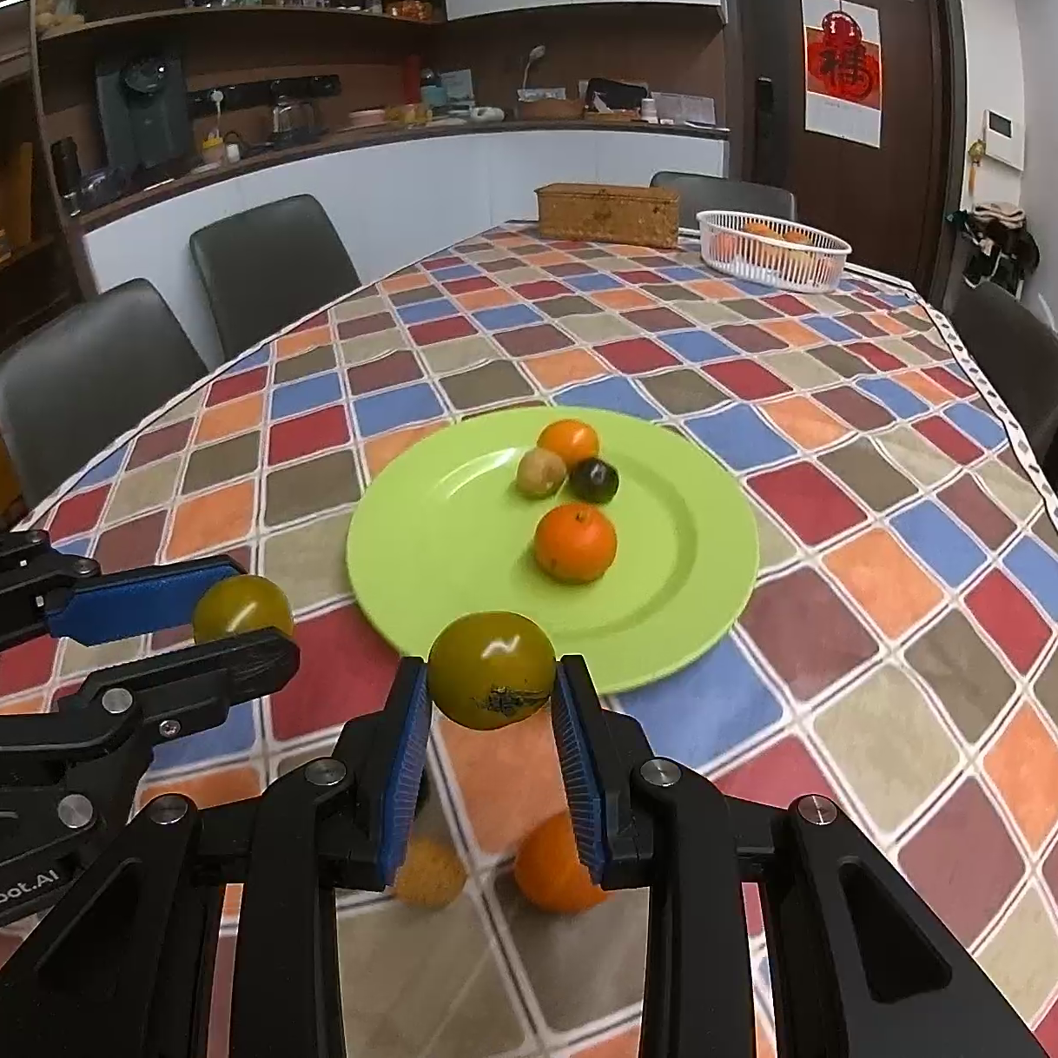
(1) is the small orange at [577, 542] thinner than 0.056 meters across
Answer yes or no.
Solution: Yes.
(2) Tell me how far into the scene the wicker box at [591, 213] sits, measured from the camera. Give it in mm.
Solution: 809 millimeters.
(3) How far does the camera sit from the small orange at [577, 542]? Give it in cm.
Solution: 24.8 centimeters.
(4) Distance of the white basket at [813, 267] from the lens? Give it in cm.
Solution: 62.3 centimeters.
